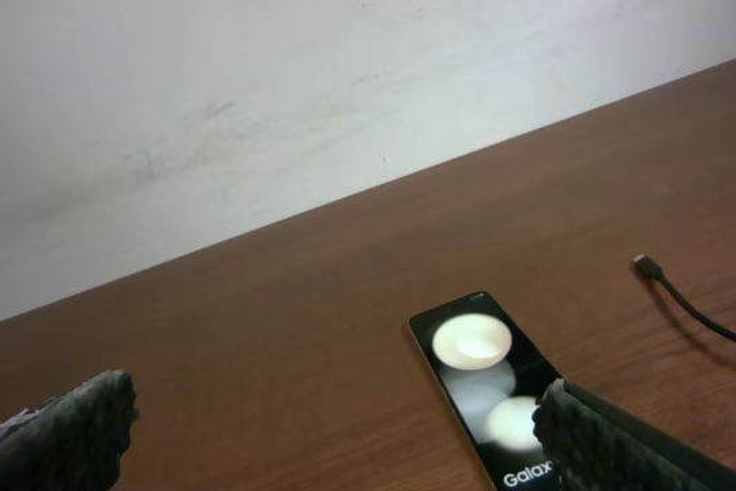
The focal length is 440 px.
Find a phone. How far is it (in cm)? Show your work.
Position in the image: (495, 373)
Endpoints: (458, 417), (552, 366)
Size in pixels = √((552 - 458)² + (417 - 366)²) = 107 px
Real size ≈ 7.1 cm
Distance from the camera = focal length · real size / size in pixels = 440 · 7.1 / 107 = 29.2 cm
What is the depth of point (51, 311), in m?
0.604
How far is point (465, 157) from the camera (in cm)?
62.3
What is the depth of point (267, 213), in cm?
62.5
